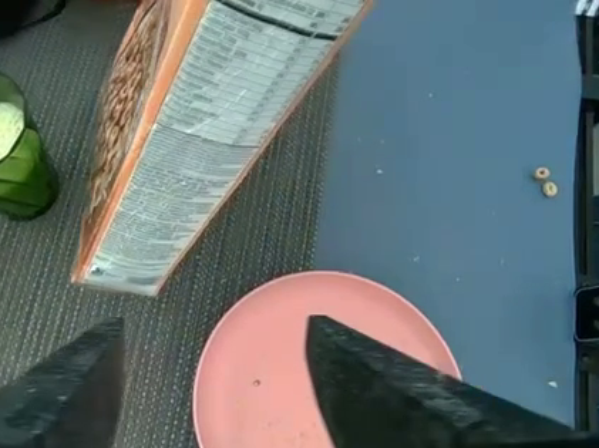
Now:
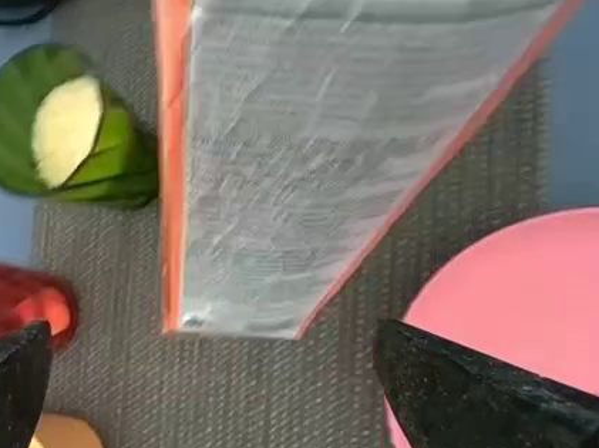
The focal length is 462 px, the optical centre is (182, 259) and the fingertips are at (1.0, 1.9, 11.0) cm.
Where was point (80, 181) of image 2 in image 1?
out of view
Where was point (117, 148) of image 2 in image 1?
[26, 161]
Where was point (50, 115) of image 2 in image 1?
out of view
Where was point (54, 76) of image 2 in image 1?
out of view
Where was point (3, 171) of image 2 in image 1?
out of view
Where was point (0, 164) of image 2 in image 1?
out of view
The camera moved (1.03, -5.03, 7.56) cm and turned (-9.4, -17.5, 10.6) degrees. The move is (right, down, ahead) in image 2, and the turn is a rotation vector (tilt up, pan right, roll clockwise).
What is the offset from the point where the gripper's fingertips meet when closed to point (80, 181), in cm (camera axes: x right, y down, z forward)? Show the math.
Same point in image 1: out of view, so can't triangulate
Estimated depth: about 25.1 cm
Right of the camera = (x - centre x) * depth / focal length = (80 - 182) * 25.1 / 462 = -5.5 cm
Down from the camera = (y - centre y) * depth / focal length = (181 - 259) * 25.1 / 462 = -4.2 cm
From the fingertips = (right, down, depth) - fingertips = (-5.5, -4.2, 25.1) - (1.0, 1.9, 11.0) = (-6.5, -6.1, 14.1) cm
Between the fingers? no
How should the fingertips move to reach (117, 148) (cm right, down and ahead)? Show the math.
Same point in image 1: (26, 161)
Lens distortion: small
With the camera's turn undone = (26, 161) rotated by (9.4, 17.5, -10.6) degrees = (147, 104)
Disparity in y = 104 - 148 = -44 px
Pixels from centre = 104 - 259 = -155 px
Depth = (focal length * move down - pixels from centre * move ahead) / disparity = (462 * (-5.03) - (-155) * 7.56) / (-44) = (-2323.86 - (-1171.8)) / (-44) = -1152.06 / (-44) = 26.2 cm
Right of the camera = (x - centre x) * depth / focal length = (117 - 182) * 26.2 / 462 = -3.7 cm
Down from the camera = (y - centre y) * depth / focal length = (148 - 259) * 26.2 / 462 = -6.3 cm
From the fingertips = (right, down, depth) - fingertips = (-3.7, -6.3, 26.2) - (1.0, 1.9, 11.0) = (-4.7, -8.2, 15.2) cm
Between the fingers? no
